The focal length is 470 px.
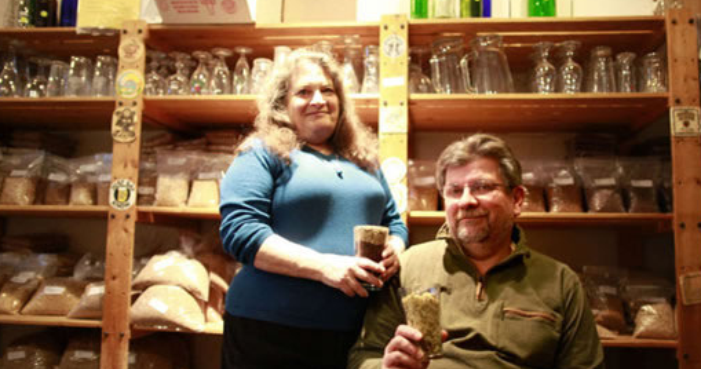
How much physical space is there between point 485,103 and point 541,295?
104cm

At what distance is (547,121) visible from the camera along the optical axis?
7.78ft

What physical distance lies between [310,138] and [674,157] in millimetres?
1528

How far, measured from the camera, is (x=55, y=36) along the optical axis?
2386 millimetres

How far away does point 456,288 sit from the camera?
1388mm

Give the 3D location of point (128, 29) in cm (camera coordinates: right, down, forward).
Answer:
(-103, -72, 224)

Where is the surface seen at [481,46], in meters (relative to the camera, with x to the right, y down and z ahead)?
(0.61, -0.64, 2.15)

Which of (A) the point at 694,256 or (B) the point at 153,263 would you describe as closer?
(A) the point at 694,256

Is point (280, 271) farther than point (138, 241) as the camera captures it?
No

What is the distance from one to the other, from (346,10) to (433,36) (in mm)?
643

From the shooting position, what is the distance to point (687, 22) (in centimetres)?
195

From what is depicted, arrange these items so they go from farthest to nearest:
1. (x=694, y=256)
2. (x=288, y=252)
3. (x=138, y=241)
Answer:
(x=138, y=241)
(x=694, y=256)
(x=288, y=252)

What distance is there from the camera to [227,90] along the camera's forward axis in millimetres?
2326

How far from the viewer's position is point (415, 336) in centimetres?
99

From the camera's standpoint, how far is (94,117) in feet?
8.65

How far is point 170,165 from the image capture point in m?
2.33

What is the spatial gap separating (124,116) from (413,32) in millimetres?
1389

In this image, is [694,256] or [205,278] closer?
[694,256]

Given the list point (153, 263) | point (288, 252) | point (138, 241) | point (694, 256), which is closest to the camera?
point (288, 252)

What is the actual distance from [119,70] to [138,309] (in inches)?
42.8

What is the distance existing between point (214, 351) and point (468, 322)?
1825 mm

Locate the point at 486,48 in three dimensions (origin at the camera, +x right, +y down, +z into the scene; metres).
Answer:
(0.63, -0.63, 2.15)

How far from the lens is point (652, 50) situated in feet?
7.43
